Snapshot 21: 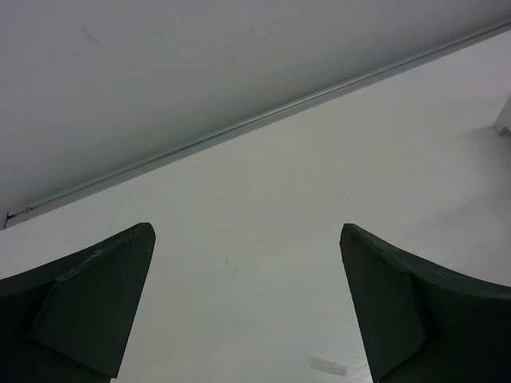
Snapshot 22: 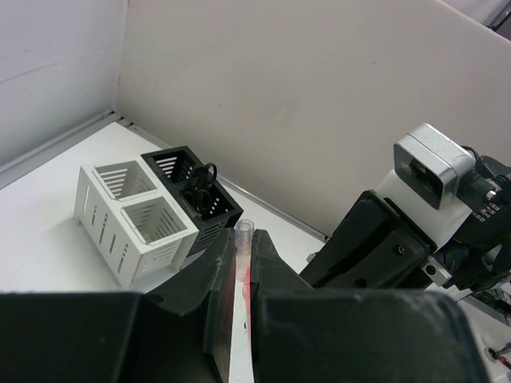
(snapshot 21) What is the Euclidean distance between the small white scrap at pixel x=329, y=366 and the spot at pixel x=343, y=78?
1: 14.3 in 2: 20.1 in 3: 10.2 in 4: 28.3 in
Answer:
2
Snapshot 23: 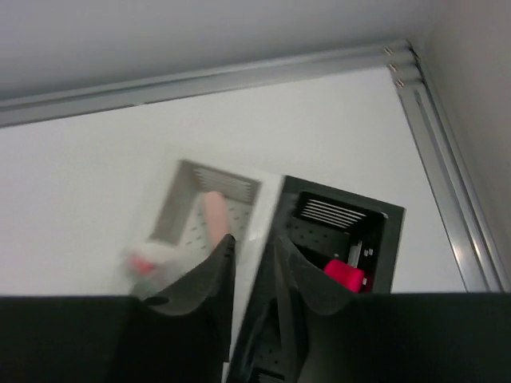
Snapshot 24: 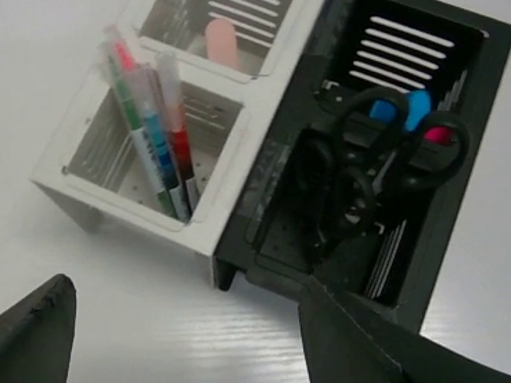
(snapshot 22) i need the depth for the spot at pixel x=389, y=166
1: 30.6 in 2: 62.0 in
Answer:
1
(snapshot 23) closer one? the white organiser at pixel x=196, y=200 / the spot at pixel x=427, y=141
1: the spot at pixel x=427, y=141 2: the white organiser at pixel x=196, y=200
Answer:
2
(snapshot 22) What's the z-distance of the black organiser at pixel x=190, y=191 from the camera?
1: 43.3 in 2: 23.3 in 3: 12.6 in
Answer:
2
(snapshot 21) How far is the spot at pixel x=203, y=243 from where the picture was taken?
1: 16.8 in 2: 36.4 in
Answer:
1
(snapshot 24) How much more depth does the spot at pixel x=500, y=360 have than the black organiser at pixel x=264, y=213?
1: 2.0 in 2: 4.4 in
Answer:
2
